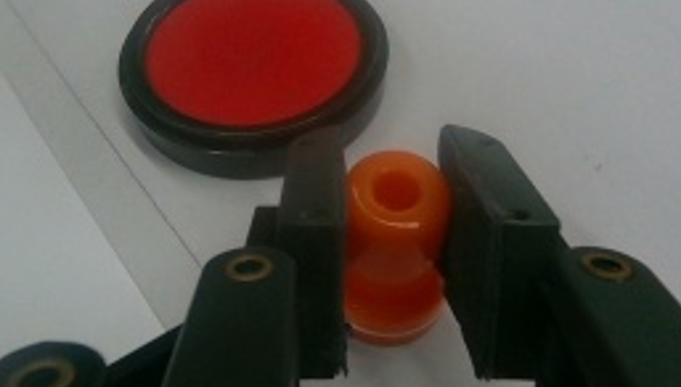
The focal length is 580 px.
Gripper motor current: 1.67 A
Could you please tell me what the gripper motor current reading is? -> 1.67 A
Pick the nearer of the small orange stamp at (x=390, y=253) and point (x=658, y=75). Answer in a sentence. -> Comparing the small orange stamp at (x=390, y=253) and point (x=658, y=75), the smaller distance from the camera belongs to the small orange stamp at (x=390, y=253).
Please tell me the depth of point (x=496, y=229) as seen from the camera. A rough figure will do. Tell me briefly. -> The z-distance from the camera to point (x=496, y=229) is 7 centimeters.
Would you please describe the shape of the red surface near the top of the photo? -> The red surface is round, like a disc.
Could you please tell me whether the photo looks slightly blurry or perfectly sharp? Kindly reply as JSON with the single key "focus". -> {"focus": "slightly blurry"}
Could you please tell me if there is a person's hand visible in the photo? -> No, there isn't.
